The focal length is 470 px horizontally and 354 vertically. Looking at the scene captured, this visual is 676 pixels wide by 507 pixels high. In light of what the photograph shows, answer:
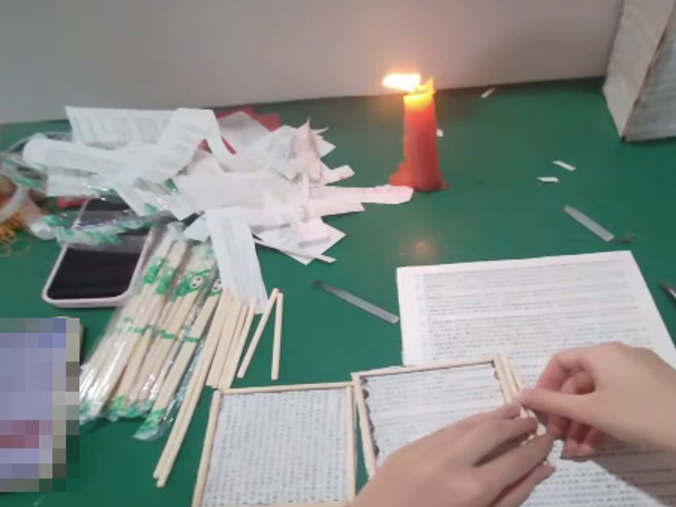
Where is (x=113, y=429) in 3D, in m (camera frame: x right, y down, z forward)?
(-0.154, 0.160, 0.324)

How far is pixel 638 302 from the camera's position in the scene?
1.045 ft

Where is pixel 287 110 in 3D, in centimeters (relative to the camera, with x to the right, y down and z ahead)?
(-4.6, -19.4, 60.8)

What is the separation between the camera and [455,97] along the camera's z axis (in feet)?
1.897

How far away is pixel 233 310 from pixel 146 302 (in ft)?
0.212

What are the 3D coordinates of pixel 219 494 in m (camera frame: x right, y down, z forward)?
(-0.076, 0.196, 0.269)

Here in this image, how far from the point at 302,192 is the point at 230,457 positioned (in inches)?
12.45

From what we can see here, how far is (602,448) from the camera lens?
234mm

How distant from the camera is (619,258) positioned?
352mm

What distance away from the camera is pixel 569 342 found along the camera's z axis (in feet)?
0.998

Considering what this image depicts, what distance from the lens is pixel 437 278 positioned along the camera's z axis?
1.221ft

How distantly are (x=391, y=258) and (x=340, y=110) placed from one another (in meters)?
0.273

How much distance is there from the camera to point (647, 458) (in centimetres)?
22.5

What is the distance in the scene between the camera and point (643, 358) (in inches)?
8.52

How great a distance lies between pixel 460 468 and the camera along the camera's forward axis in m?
0.195
